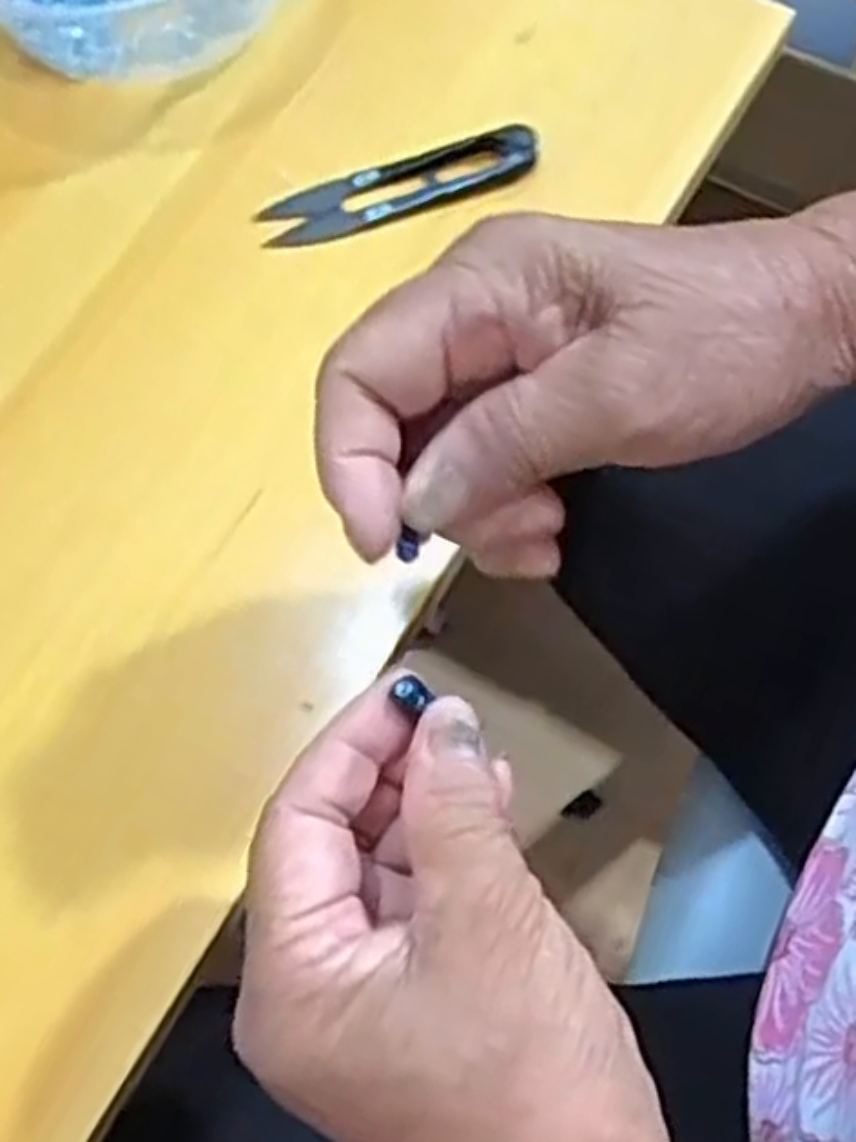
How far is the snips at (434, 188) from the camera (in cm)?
42.0
